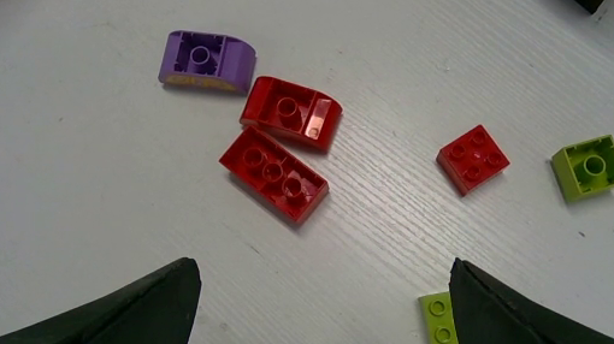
The estimated width of the purple lego at (200, 60) is 36 millimetres.
The maximum extent of the purple lego at (200, 60) is roughly 61 millimetres.
